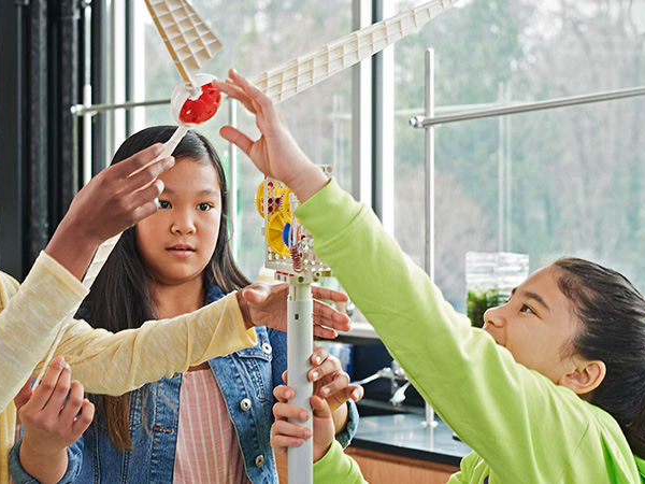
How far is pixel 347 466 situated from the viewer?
0.93 metres

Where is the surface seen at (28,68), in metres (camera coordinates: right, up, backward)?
(-0.52, 0.31, -1.80)

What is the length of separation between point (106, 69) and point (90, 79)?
13 centimetres

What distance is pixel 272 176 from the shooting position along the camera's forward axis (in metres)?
0.63

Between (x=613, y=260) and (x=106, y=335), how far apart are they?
0.97 meters

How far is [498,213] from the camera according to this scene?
1.79 m

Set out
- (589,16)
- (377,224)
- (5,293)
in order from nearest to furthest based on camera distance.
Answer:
(377,224), (5,293), (589,16)

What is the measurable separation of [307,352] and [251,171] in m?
1.38

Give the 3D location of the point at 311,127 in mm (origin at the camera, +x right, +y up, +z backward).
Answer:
(-23, 221, -1984)

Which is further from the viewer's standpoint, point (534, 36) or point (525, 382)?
point (534, 36)

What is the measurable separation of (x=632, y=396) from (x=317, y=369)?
1.08 ft

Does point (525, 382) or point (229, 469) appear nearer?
point (525, 382)

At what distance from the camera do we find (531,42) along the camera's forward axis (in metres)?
1.67

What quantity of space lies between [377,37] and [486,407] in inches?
10.6

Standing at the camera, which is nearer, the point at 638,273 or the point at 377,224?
the point at 377,224

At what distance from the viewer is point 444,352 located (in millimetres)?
663

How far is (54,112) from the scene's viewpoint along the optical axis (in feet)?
5.98

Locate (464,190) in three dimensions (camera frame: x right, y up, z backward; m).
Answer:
(0.25, 0.09, -1.82)

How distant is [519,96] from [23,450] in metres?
1.11

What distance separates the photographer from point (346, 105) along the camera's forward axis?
1925 millimetres

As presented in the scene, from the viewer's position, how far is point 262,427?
992 millimetres

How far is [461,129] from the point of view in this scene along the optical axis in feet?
5.94

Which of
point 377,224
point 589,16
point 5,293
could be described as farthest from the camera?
point 589,16
